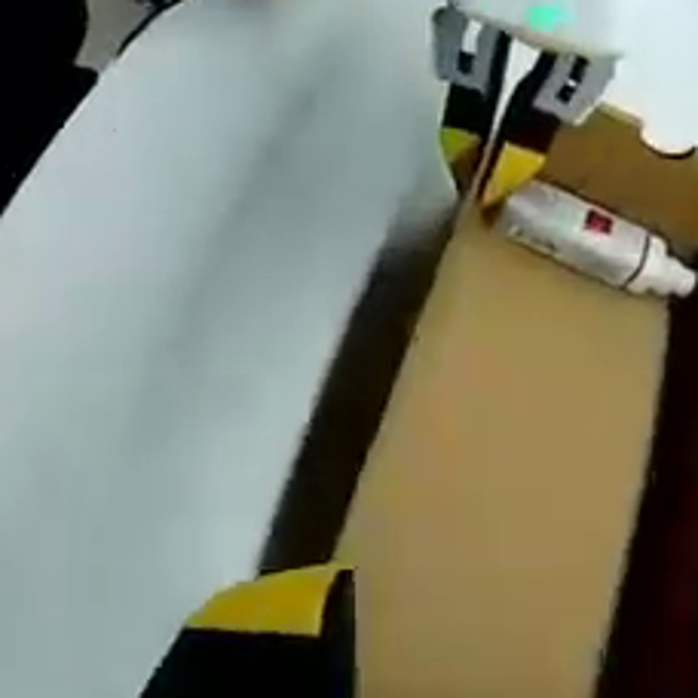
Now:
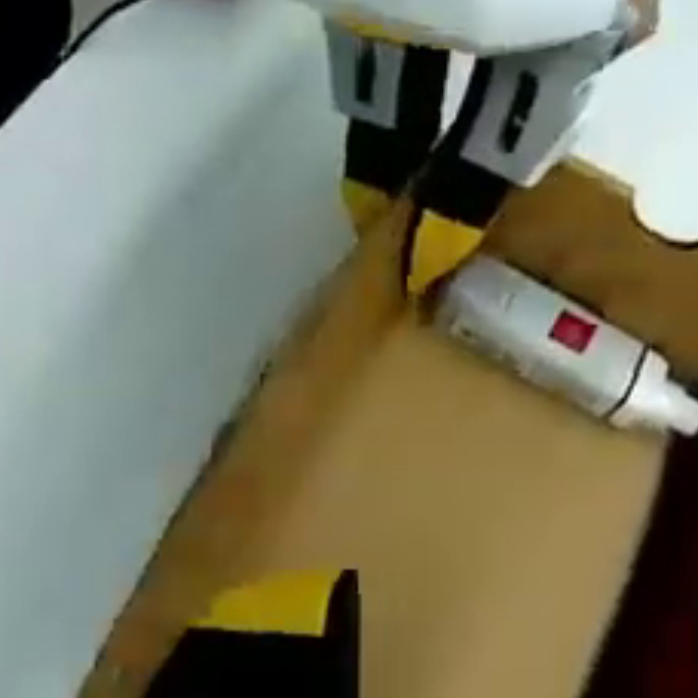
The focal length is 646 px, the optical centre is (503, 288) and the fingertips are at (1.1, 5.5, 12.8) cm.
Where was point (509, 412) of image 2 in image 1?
[554, 291]
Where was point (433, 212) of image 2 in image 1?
[513, 147]
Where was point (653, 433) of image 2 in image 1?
[659, 296]
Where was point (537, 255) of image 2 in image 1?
[569, 172]
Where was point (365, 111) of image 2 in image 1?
[463, 78]
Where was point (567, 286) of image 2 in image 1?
[591, 193]
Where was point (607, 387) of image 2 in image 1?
[624, 265]
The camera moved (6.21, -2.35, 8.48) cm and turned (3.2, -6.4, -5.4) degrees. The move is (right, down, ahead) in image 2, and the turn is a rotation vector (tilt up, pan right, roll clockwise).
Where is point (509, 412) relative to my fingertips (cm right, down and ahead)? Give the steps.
Match in image 1: (554, 291)
Lens distortion: small
Corrected for the turn = (554, 291) rotated by (-3.2, 6.4, 5.4) degrees = (625, 336)
Disparity in x = 625 - 509 = 116 px
Pixels from centre = 625 - 503 = 122 px
Depth = (focal length * move right - pixels from centre * move ahead) / disparity = (646 * 6.21 - 122 * 8.48) / 116 = (4011.66 - 1034.56) / 116 = 2977.1 / 116 = 25.7 cm
Right of the camera = (x - centre x) * depth / focal length = (509 - 503) * 25.7 / 646 = 0.2 cm
Down from the camera = (y - centre y) * depth / focal length = (412 - 288) * 25.7 / 646 = 4.9 cm
From the fingertips = (right, down, depth) - fingertips = (0.2, 4.9, 25.7) - (1.1, 5.5, 12.8) = (-0.9, -0.6, 12.9) cm
Between the fingers? no
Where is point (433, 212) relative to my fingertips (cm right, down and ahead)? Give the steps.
Match in image 1: (513, 147)
Lens distortion: small
Corrected for the turn = (513, 147) rotated by (-3.2, 6.4, 5.4) degrees = (597, 188)
Disparity in x = 597 - 433 = 164 px
Pixels from centre = 597 - 503 = 94 px
Depth = (focal length * move right - pixels from centre * move ahead) / disparity = (646 * 6.21 - 94 * 8.48) / 164 = (4011.66 - 797.12) / 164 = 3214.54 / 164 = 19.6 cm
Right of the camera = (x - centre x) * depth / focal length = (433 - 503) * 19.6 / 646 = -2.1 cm
Down from the camera = (y - centre y) * depth / focal length = (212 - 288) * 19.6 / 646 = -2.3 cm
From the fingertips = (right, down, depth) - fingertips = (-2.1, -2.3, 19.6) - (1.1, 5.5, 12.8) = (-3.2, -7.8, 6.8) cm
Between the fingers? no
